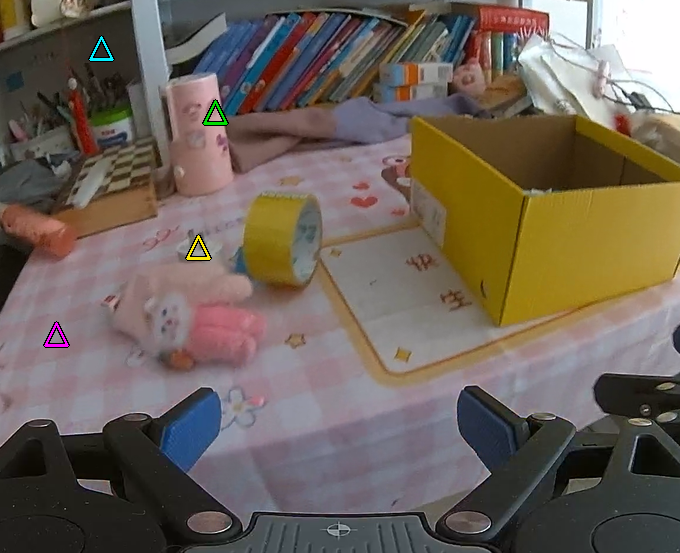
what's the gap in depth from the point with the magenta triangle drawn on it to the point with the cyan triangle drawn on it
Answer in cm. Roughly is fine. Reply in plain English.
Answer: The point with the cyan triangle drawn on it sits 42 cm further back.
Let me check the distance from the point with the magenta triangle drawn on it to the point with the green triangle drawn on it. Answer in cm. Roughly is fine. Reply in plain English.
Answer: I'd say 35 cm.
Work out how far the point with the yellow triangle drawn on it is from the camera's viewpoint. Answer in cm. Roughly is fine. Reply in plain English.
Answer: Its depth is about 37 cm.
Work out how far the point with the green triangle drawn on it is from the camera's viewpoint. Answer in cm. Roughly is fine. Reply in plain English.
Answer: 54 cm.
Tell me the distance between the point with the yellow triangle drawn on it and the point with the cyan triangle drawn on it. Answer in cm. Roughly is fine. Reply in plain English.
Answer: They're about 75 cm apart.
